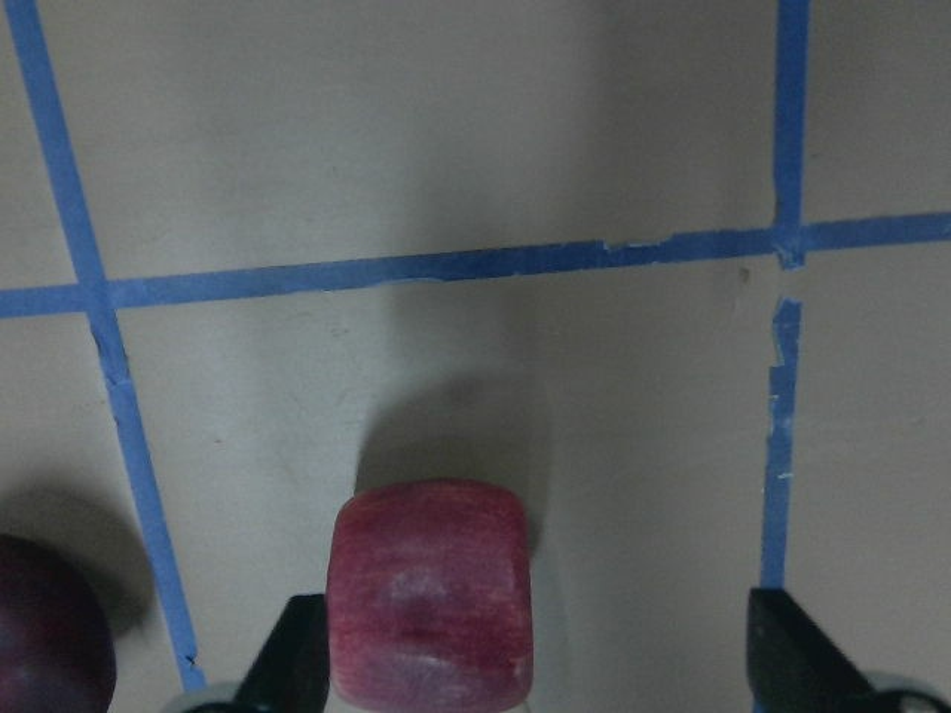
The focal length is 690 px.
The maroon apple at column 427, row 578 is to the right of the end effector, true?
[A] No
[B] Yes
A
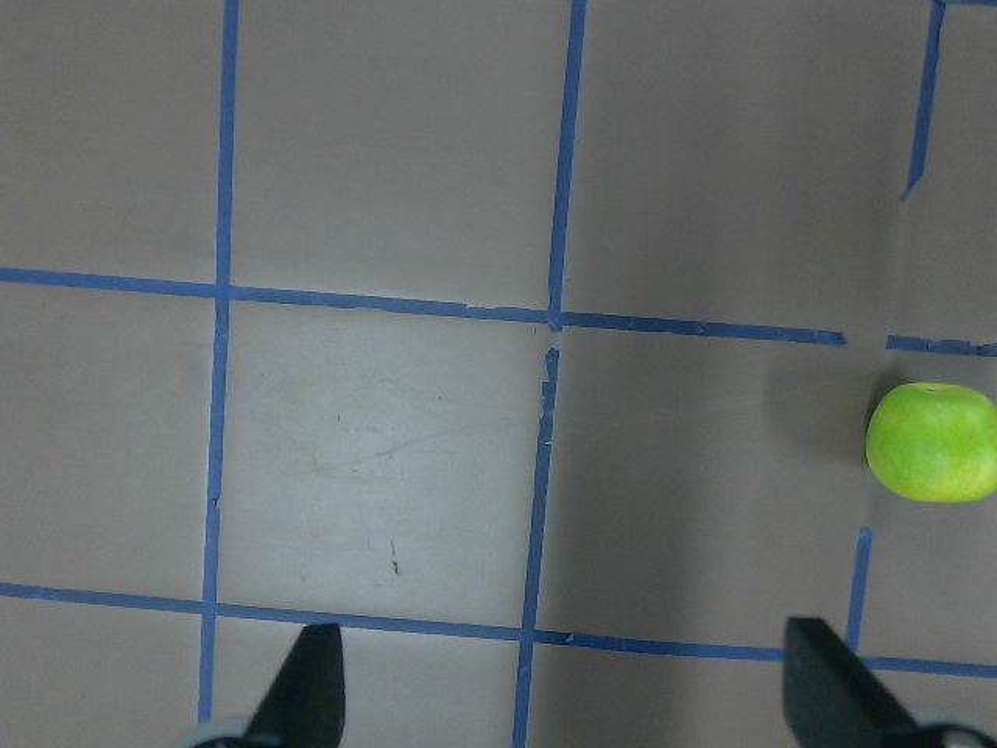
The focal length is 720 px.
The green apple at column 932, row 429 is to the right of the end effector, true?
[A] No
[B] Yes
B
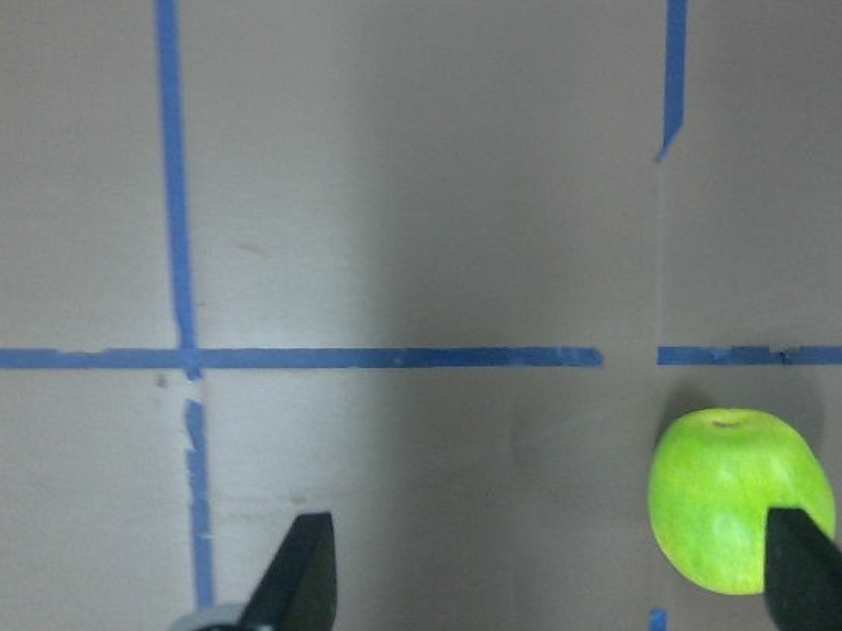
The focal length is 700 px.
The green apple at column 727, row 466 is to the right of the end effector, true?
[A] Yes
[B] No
A
